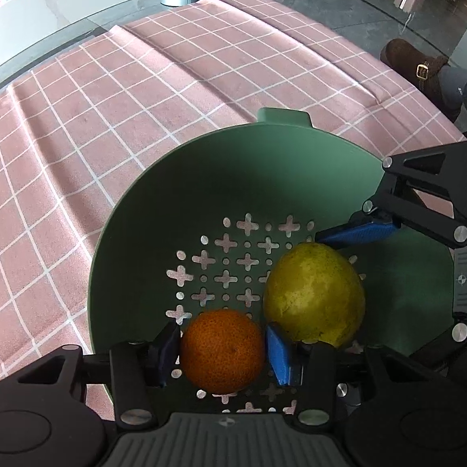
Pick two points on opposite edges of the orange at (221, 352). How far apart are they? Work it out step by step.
Real size ≈ 4.3 cm
Opposite edges: (217, 309), (226, 394)
Apparent size = √((226 - 217)² + (394 - 309)²) = 85 px
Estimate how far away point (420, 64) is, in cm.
45.3
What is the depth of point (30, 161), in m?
0.240
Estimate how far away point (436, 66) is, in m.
0.425
